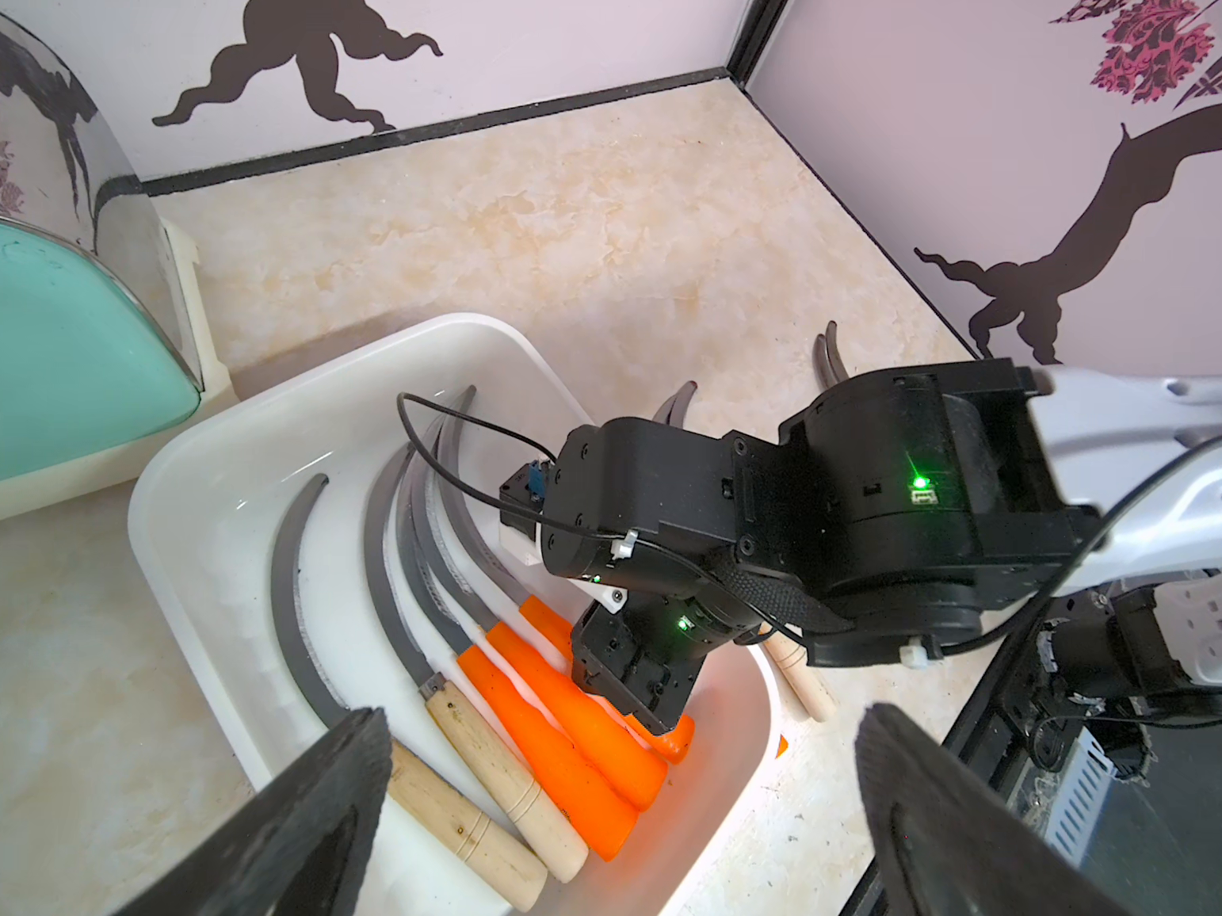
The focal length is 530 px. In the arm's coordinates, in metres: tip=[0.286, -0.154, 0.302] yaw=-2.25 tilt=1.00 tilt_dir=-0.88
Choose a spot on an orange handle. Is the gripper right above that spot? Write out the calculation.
Orange handle: pixel (593, 806)
Spot straight below the gripper: (493, 744)
Offset right in the picture ≈ 0.062 m
Offset up in the picture ≈ -0.030 m
Picture right, in the arm's axes = (cos(yaw), sin(yaw)) = (cos(-2.25), sin(-2.25)) = (-0.628, -0.778)
Picture up, in the arm's axes = (-sin(yaw), cos(yaw)) = (0.778, -0.628)
Move = offset right * picture right + offset up * picture up = 0.062 * (-0.628, -0.778) + (-0.030) * (0.778, -0.628) = (-0.062, -0.029) m
Goal = tip + move = (0.286, -0.154) + (-0.062, -0.029) = (0.224, -0.183) m
Distance to move = sqrt((-0.062)^2 + (-0.029)^2) = 0.068 m
Lined up (within 0.02 m)? 0.068 >= 0.02, so no
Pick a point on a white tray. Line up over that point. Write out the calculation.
White tray: pixel (218, 486)
Spot straight below the gripper: (493, 744)
Offset right in the picture ≈ -0.183 m
Offset up in the picture ≈ 0.134 m
Picture right, in the arm's axes = (cos(yaw), sin(yaw)) = (cos(-2.25), sin(-2.25)) = (-0.628, -0.778)
Picture up, in the arm's axes = (-sin(yaw), cos(yaw)) = (0.778, -0.628)
Move = offset right * picture right + offset up * picture up = -0.183 * (-0.628, -0.778) + 0.134 * (0.778, -0.628) = (0.219, 0.058) m
Goal = tip + move = (0.286, -0.154) + (0.219, 0.058) = (0.505, -0.096) m
Distance to move = sqrt(0.219^2 + 0.058^2) = 0.227 m
Lined up before moving (within 0.02 m)? 0.227 >= 0.02, so no
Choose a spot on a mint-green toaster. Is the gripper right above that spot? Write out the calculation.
Mint-green toaster: pixel (33, 360)
Spot straight below the gripper: (493, 744)
Offset right in the picture ≈ -0.231 m
Offset up in the picture ≈ 0.146 m
Picture right, in the arm's axes = (cos(yaw), sin(yaw)) = (cos(-2.25), sin(-2.25)) = (-0.628, -0.778)
Picture up, in the arm's axes = (-sin(yaw), cos(yaw)) = (0.778, -0.628)
Move = offset right * picture right + offset up * picture up = -0.231 * (-0.628, -0.778) + 0.146 * (0.778, -0.628) = (0.259, 0.088) m
Goal = tip + move = (0.286, -0.154) + (0.259, 0.088) = (0.545, -0.066) m
Distance to move = sqrt(0.259^2 + 0.088^2) = 0.274 m
Lined up (within 0.02 m)? 0.274 >= 0.02, so no
